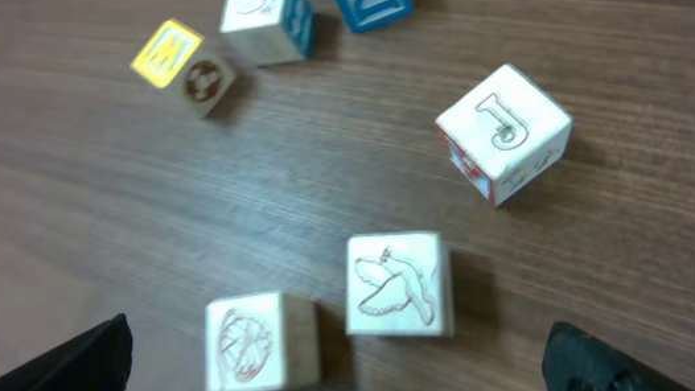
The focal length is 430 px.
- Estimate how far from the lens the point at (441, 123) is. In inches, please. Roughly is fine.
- ~6 inches
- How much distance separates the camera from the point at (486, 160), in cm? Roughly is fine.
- ~13 centimeters
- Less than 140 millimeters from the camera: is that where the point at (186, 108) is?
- no
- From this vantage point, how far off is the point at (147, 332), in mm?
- ~188 millimeters
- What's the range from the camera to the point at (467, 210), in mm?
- ~161 millimeters
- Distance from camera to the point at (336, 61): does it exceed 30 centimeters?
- no
